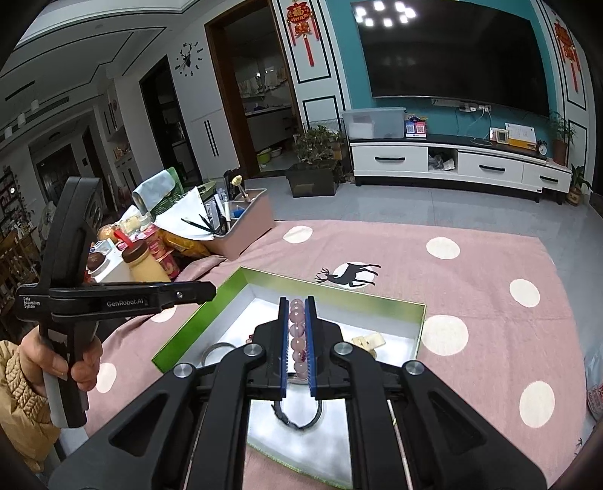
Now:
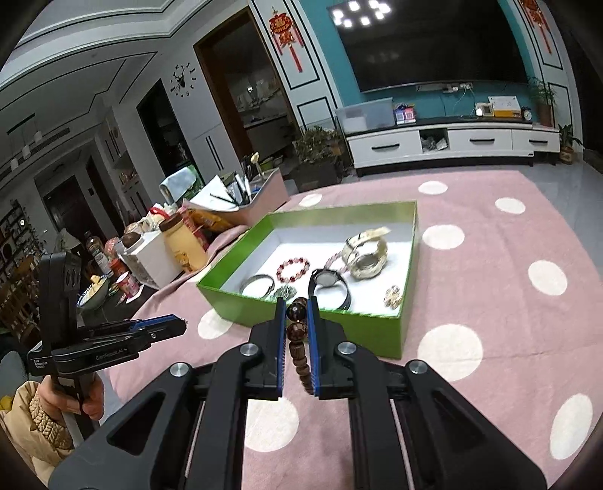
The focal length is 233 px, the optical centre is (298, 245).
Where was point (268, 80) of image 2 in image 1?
[278, 69]
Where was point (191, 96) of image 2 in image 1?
[195, 76]
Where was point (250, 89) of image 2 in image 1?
[257, 75]
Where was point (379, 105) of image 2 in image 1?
[390, 113]
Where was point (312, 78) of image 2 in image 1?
[324, 74]
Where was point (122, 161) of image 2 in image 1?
[118, 134]
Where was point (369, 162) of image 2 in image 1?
[370, 172]
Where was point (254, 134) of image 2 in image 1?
[255, 123]
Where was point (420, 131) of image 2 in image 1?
[429, 148]
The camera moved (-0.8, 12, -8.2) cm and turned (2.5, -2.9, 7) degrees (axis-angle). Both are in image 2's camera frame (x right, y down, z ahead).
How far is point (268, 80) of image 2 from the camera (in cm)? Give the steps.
Match in image 1: (278, 69)
Lens distortion: too large to triangulate
Estimated depth ≈ 335.5 cm
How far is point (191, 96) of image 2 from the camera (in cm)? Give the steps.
Match in image 1: (195, 76)
Lens distortion: too large to triangulate
Estimated depth ≈ 229.9 cm
